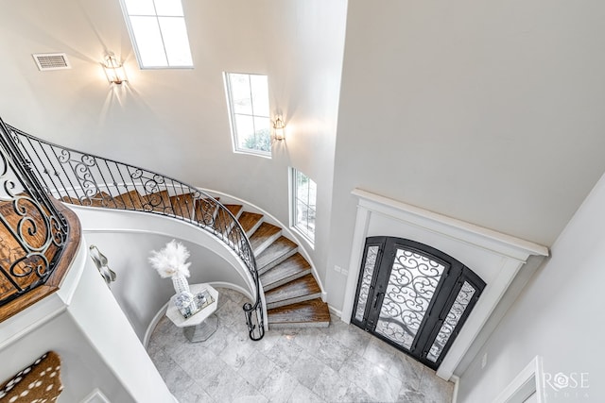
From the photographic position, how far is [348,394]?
3871 mm

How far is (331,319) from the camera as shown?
4852 millimetres

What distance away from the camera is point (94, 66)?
4625 millimetres

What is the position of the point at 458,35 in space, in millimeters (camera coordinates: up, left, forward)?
(1333, -1253, 2109)

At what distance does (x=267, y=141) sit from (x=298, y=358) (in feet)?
13.0

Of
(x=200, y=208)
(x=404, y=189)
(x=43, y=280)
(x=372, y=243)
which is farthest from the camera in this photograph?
(x=200, y=208)

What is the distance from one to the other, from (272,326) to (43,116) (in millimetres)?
5406

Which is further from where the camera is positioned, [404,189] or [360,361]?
[360,361]

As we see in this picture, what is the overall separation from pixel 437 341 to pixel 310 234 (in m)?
2.77

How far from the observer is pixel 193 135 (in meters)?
5.44

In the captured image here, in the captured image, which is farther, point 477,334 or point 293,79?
point 293,79

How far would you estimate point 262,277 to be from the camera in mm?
5234

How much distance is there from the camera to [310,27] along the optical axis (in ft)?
11.2

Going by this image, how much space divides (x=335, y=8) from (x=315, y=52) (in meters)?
0.58

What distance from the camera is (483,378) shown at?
9.99 ft

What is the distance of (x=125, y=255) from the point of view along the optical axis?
180 inches

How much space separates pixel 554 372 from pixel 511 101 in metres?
2.01

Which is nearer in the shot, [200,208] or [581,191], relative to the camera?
[581,191]

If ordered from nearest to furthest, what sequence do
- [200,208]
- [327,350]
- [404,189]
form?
[404,189]
[327,350]
[200,208]

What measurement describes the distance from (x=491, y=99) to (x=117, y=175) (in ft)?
21.0

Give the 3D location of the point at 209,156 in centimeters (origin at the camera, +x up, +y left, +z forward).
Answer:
(98, 200, 566)

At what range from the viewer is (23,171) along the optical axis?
1.50 m

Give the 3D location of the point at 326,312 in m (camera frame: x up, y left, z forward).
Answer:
(-2.04, -0.44, 4.80)
